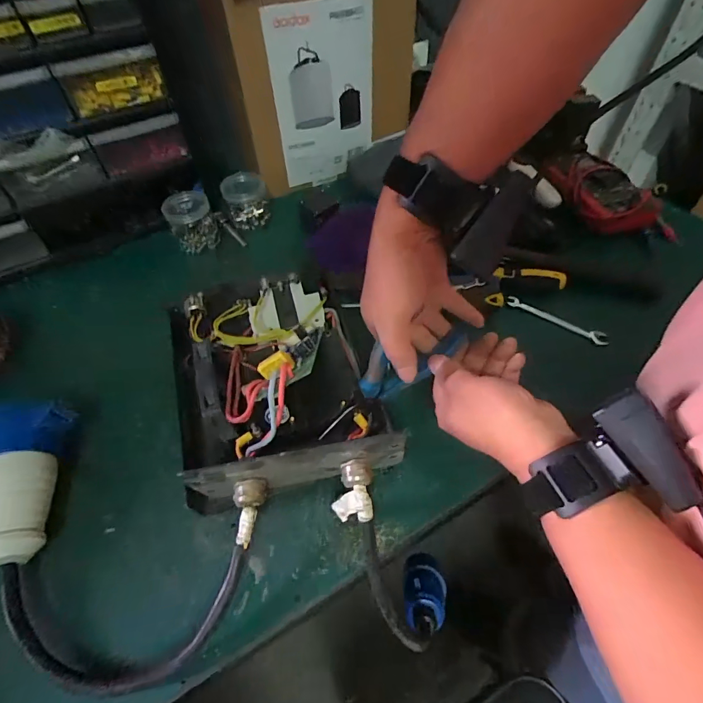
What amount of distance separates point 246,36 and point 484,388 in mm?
527

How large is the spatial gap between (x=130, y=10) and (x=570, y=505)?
0.640 meters

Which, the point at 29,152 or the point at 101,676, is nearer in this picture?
the point at 101,676

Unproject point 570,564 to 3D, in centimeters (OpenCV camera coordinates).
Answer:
(13.5, 13.1, 24.6)

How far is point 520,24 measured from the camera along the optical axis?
8.39 inches

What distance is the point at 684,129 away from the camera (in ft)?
3.932

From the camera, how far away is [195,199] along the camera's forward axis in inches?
22.52

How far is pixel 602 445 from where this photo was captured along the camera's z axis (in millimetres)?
253

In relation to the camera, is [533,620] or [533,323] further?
[533,620]

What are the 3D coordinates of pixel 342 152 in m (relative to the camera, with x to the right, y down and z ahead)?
(-0.015, -0.331, 0.667)

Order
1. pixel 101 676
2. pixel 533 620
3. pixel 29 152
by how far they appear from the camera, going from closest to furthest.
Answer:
pixel 101 676, pixel 29 152, pixel 533 620

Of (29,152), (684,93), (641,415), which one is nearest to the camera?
(641,415)

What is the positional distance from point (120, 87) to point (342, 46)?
0.292m

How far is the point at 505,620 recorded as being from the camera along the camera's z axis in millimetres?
943

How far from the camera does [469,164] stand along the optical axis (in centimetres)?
25.9

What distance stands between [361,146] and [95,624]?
694 mm

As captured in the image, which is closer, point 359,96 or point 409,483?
point 409,483

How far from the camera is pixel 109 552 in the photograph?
351 mm

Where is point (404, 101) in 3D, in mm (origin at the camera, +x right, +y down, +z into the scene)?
(100, -471, 756)

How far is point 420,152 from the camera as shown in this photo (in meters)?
0.255

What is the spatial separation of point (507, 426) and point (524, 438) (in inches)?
0.56

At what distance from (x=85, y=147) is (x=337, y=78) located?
1.154 ft

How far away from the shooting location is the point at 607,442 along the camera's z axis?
0.251 m
